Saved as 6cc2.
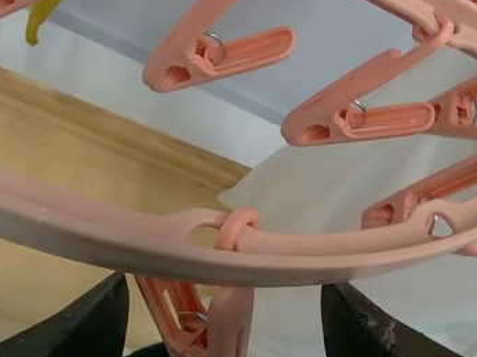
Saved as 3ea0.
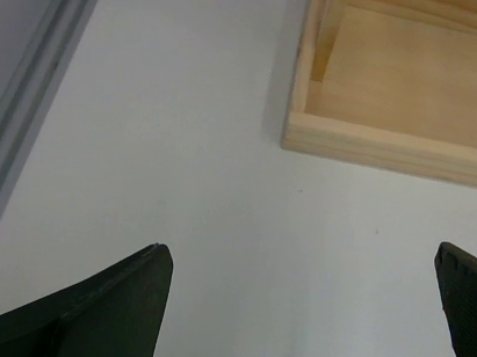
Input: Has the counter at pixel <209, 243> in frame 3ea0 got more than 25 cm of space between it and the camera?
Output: yes
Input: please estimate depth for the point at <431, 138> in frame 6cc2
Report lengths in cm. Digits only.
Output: 37.0
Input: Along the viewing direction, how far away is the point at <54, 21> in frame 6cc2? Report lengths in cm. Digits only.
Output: 61.3
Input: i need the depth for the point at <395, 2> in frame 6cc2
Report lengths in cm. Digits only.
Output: 16.5
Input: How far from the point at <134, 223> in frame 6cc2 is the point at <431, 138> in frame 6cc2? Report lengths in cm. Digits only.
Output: 31.4
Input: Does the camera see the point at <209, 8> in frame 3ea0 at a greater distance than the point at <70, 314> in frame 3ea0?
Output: yes
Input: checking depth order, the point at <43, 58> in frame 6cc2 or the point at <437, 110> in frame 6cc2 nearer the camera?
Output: point at <437, 110> in frame 6cc2
